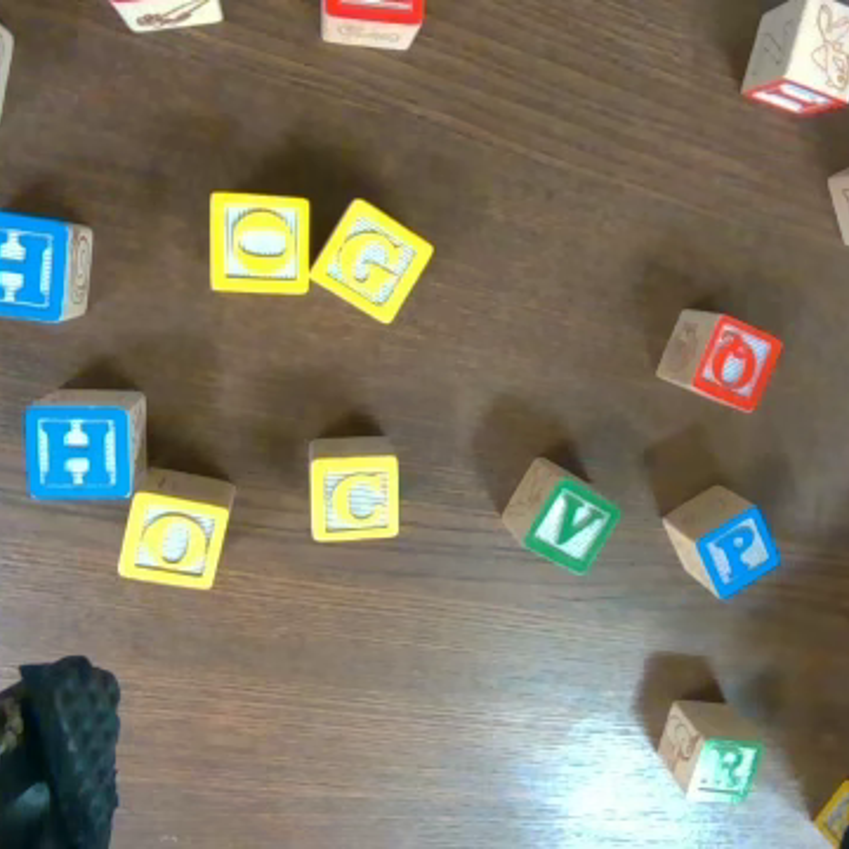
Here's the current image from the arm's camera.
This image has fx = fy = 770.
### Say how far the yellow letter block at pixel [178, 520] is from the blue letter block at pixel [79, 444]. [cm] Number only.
3.9

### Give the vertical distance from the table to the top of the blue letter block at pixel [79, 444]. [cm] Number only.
3.1

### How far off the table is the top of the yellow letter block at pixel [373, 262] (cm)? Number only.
3.1

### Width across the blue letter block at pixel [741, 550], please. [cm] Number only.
3.0

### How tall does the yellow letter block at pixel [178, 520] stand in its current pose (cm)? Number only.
3.0

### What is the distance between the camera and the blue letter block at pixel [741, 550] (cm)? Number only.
31.0

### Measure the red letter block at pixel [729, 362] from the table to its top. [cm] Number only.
3.1

